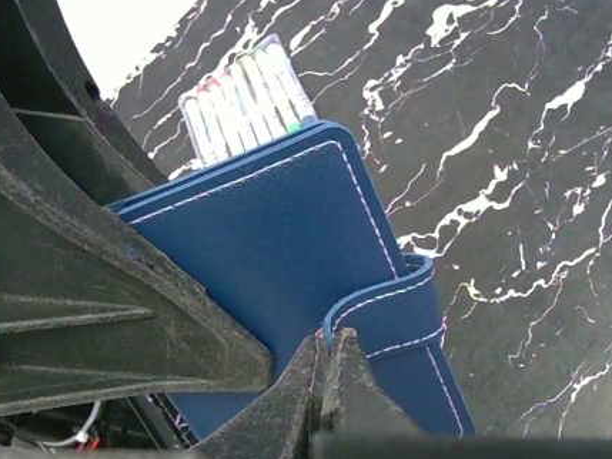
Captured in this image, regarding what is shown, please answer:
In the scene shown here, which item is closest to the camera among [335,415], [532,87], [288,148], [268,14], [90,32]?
[335,415]

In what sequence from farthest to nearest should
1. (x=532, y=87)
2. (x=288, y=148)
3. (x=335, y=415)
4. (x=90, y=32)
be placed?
1. (x=90, y=32)
2. (x=532, y=87)
3. (x=288, y=148)
4. (x=335, y=415)

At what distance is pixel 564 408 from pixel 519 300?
0.224 ft

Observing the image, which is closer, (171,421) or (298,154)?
(298,154)

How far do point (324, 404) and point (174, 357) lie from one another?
6.8 centimetres

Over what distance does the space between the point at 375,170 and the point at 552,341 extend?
17.7cm

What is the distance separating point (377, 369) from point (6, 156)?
9.9cm

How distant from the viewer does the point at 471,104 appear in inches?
17.13

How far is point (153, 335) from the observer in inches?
6.03

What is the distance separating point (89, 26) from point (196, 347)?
22.57 inches

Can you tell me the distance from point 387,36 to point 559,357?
29.1cm

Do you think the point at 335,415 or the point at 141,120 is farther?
the point at 141,120

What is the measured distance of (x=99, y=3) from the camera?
2.094ft

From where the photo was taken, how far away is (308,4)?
56.1cm

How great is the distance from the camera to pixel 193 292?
150 mm

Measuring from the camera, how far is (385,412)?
0.09 meters

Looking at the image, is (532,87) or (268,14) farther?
(268,14)

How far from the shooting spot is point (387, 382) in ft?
0.54

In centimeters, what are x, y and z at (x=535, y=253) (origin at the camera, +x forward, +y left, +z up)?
(36.6, -14.0, -1.4)

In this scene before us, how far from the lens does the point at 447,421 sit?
172 mm

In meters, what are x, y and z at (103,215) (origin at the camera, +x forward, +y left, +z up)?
(0.143, 0.045, 0.003)

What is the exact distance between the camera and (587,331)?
332 millimetres

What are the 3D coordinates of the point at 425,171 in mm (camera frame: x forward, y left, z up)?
(428, -84, 40)
